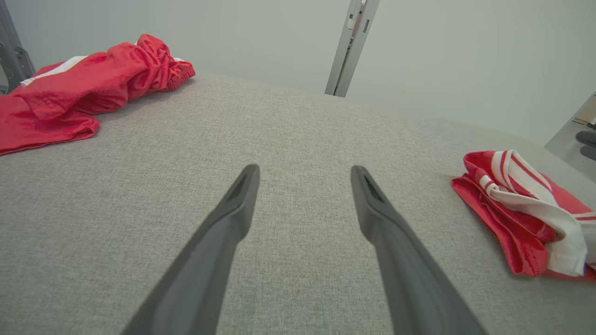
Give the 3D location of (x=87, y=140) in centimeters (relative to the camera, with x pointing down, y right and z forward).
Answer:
(-2.0, -21.9, 22.7)

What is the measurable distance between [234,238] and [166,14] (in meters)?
0.794

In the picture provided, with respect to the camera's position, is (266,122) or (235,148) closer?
(235,148)

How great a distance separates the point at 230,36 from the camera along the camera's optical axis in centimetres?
67.2

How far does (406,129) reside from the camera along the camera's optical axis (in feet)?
1.290

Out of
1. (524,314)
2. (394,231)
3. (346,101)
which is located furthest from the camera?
(346,101)

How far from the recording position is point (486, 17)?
2.135 feet

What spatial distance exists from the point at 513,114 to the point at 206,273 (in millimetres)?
1189

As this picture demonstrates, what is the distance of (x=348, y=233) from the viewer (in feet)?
0.674

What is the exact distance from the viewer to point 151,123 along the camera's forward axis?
0.266 meters

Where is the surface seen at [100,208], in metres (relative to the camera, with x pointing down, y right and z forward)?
(0.040, -0.159, 0.177)

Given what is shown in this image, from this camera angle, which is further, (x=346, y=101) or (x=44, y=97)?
(x=346, y=101)

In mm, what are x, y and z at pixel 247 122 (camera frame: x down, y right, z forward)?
(-51, -67, 305)

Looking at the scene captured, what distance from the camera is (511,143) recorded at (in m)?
0.489

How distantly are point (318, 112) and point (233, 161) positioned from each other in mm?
186

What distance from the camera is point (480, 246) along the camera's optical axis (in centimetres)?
22.5

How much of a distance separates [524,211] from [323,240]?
0.217 m

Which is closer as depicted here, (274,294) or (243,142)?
(274,294)

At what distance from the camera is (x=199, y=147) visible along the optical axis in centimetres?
24.8

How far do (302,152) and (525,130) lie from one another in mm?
1124

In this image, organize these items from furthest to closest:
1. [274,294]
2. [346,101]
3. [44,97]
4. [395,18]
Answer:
[395,18] > [346,101] > [44,97] > [274,294]

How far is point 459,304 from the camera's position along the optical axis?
52mm

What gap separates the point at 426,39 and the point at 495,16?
0.690 feet
